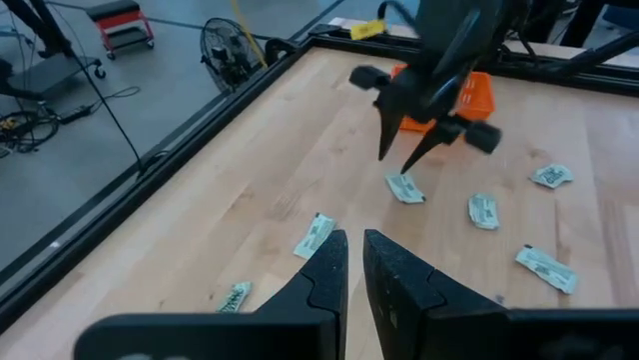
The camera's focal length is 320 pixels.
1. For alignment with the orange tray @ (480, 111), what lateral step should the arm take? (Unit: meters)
0.213 m right
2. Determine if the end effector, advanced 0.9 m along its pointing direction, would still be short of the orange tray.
No
